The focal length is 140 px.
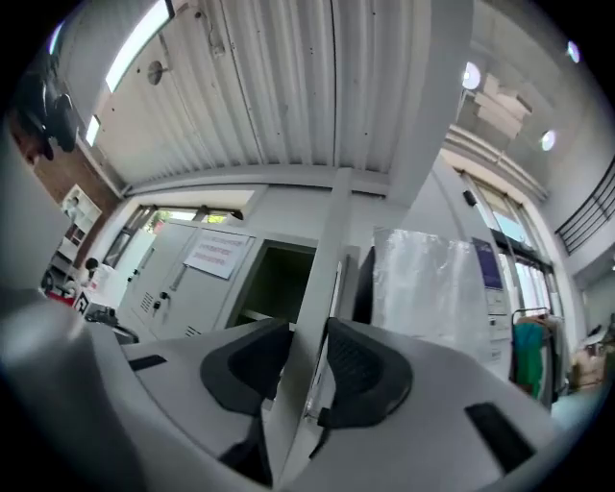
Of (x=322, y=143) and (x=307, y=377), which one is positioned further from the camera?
(x=322, y=143)

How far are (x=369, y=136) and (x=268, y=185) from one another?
1.019 m

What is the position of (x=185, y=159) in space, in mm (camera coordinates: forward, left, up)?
(1462, 1676, 1181)

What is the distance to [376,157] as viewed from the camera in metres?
1.077

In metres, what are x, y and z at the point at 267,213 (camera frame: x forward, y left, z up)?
(1.168, 0.339, 0.269)

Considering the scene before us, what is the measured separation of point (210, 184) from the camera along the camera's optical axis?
4.930 ft

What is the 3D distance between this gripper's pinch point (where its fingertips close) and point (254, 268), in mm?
336

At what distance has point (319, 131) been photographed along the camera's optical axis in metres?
1.026

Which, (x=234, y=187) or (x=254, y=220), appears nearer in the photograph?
(x=254, y=220)

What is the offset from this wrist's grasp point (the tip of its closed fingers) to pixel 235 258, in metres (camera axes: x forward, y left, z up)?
(0.308, 0.213, 0.017)

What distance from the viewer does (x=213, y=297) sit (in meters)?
0.353

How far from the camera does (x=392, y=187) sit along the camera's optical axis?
101.9 cm

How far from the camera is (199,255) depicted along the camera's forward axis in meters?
0.432

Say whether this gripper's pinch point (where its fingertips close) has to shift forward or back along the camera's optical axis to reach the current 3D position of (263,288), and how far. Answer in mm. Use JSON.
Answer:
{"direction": "forward", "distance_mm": 347}

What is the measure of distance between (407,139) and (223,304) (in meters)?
1.281

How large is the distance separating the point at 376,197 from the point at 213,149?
1812 mm

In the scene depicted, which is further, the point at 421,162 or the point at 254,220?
the point at 254,220

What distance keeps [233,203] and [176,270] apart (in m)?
1.353

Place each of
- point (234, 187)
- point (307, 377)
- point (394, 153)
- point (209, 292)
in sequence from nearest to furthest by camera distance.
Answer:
point (307, 377)
point (209, 292)
point (394, 153)
point (234, 187)

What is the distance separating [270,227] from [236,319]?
0.823m

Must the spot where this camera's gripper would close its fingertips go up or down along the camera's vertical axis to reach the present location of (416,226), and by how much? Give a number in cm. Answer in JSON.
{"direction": "up", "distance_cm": 21.0}

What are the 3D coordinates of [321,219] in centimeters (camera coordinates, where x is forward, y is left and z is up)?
(108.1, -9.8, 20.0)

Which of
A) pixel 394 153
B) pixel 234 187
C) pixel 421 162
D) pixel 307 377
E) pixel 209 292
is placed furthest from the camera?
pixel 234 187

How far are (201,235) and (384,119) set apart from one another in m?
1.369

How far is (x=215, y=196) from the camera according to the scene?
152.6 cm

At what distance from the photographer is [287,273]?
1.781 feet

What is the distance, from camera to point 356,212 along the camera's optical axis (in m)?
1.093
